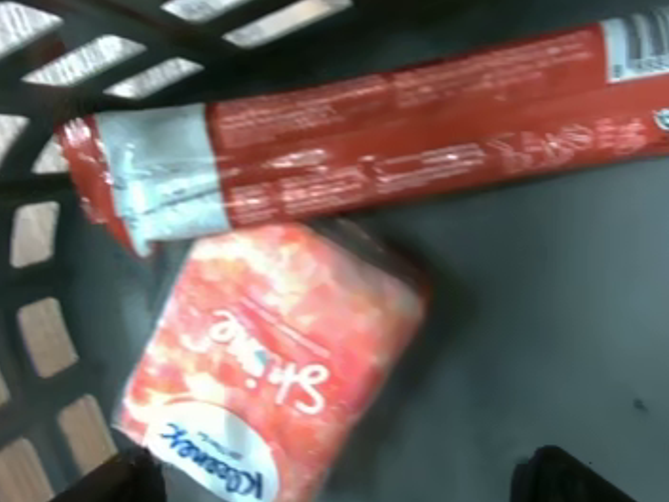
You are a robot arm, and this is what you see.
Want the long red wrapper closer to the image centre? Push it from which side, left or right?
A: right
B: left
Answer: A
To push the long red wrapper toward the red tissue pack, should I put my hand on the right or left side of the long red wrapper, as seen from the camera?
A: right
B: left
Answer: A
